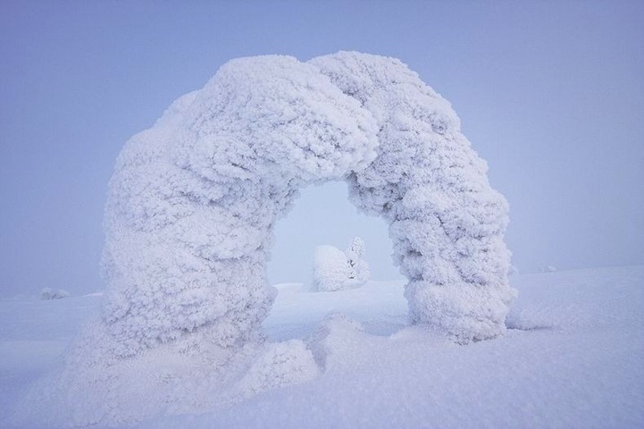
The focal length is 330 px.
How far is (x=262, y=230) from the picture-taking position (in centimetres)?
245

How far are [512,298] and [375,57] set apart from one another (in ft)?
6.22

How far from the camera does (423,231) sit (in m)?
2.19

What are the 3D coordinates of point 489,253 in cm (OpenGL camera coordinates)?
(106, -24, -210)

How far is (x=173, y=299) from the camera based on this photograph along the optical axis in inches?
79.4

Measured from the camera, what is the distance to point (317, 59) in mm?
2408

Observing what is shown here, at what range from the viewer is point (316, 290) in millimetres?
11125

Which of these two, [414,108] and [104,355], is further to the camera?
[414,108]

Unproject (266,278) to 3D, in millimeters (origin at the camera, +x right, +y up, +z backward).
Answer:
(-437, -503, -2625)

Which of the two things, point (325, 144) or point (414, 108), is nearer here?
point (325, 144)

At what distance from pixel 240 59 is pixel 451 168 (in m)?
1.56

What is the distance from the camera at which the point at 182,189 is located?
212 cm

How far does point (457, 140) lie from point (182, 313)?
2124mm

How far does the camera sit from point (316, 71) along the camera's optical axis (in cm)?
214

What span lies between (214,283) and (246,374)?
2.31 feet

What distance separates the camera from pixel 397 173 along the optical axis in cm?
234

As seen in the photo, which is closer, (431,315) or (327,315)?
(431,315)

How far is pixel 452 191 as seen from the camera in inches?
85.0

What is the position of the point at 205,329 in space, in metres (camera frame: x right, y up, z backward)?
(-0.77, -0.76, -2.21)

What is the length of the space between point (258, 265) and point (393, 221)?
1081 mm

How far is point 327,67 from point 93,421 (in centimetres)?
243
